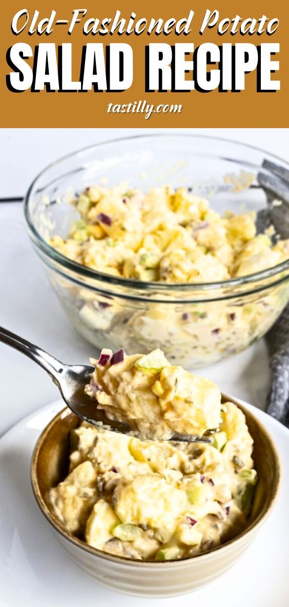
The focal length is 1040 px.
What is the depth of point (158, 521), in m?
0.515
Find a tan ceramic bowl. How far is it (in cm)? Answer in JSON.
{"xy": [151, 570], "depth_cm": 48.4}
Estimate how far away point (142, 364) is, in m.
0.503
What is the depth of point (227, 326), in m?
0.681
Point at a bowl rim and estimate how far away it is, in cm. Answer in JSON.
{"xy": [152, 562], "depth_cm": 48.3}
